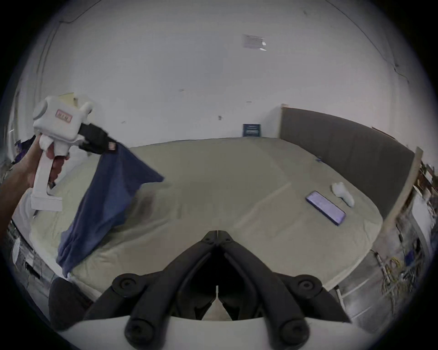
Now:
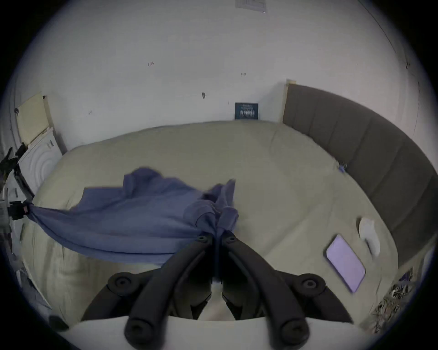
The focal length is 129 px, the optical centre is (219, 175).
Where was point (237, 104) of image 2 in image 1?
[244, 125]
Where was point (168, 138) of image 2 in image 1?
[196, 147]
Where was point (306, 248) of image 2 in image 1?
[293, 193]
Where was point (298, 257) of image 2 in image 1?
[289, 197]
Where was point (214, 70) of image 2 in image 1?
[227, 98]
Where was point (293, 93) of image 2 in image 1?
[286, 114]
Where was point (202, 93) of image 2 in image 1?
[219, 116]
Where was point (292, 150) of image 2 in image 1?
[284, 152]
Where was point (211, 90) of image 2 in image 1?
[225, 113]
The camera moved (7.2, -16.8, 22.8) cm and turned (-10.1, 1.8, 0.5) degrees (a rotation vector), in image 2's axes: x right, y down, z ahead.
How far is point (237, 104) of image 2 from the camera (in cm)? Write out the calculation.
Match in image 1: (244, 125)
Lens distortion: too large to triangulate
Depth ≈ 82.2 cm
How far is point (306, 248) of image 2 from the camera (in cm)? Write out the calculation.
Match in image 1: (293, 193)
Lens distortion: too large to triangulate
Depth ≈ 20.9 cm
